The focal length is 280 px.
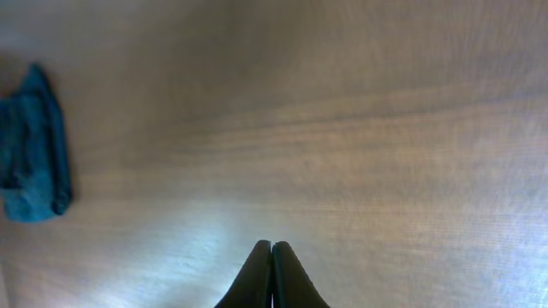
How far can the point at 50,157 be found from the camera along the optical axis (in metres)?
0.48

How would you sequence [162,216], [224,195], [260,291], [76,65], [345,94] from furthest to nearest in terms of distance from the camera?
[76,65] → [162,216] → [224,195] → [345,94] → [260,291]

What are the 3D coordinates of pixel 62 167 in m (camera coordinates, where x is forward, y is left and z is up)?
(0.491, 0.373, -0.025)

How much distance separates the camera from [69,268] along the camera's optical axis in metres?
0.55

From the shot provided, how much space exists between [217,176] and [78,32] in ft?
1.14

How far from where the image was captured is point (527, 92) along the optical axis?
0.18 m

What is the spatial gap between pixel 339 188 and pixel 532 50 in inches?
6.46

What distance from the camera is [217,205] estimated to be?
1.083 ft

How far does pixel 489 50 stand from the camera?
190mm

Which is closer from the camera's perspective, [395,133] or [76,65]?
[395,133]

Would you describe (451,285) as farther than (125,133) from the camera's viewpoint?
No

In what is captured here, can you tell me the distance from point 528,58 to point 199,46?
293 mm

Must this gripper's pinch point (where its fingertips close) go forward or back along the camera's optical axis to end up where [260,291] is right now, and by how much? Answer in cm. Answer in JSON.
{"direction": "back", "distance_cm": 3.4}

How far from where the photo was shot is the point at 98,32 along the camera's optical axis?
41.2 centimetres

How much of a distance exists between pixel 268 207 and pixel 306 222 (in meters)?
0.04

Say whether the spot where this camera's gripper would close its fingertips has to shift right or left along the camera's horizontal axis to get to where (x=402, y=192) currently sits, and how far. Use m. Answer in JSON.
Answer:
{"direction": "right", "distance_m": 0.108}

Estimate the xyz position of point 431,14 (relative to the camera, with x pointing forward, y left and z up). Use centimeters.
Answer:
(20.4, -11.8, 10.2)

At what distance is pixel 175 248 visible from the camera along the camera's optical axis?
1.239ft

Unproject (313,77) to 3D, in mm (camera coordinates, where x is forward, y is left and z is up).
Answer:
(254, -39, 69)

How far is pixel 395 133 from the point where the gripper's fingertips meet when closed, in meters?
0.17

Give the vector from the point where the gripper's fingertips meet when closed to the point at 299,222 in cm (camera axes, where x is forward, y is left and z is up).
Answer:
(18.4, -2.8, -3.4)

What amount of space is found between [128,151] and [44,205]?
0.738 feet

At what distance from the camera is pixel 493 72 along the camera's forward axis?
190mm

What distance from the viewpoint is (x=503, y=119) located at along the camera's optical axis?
0.622 feet

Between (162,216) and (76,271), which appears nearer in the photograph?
(162,216)

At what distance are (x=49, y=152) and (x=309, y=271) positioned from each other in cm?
48.7

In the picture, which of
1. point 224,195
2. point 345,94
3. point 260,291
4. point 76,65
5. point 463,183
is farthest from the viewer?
point 76,65
